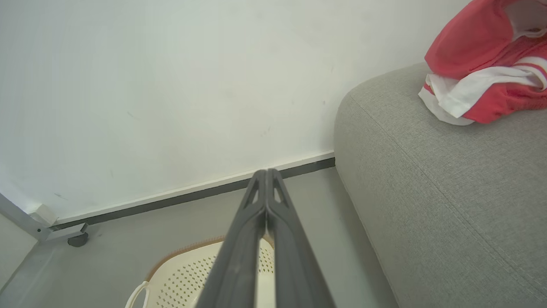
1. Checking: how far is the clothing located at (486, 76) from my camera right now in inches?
9.7
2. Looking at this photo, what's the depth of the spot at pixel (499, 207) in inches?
7.7
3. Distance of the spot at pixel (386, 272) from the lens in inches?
13.9
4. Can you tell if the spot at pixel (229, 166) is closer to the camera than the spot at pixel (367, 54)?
nope
